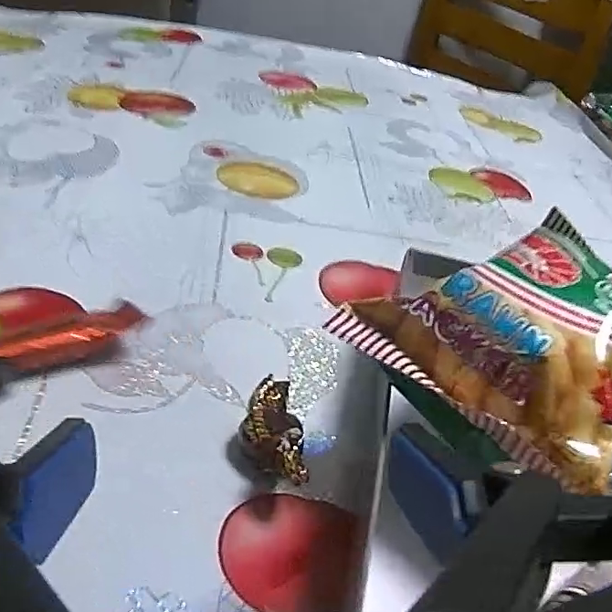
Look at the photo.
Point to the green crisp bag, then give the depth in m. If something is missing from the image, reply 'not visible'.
(552, 337), 0.184 metres
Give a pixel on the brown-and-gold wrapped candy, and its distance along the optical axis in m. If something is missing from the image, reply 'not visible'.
(273, 424), 0.241 metres
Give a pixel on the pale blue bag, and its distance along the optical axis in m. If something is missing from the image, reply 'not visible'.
not visible
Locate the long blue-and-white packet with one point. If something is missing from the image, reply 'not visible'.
not visible
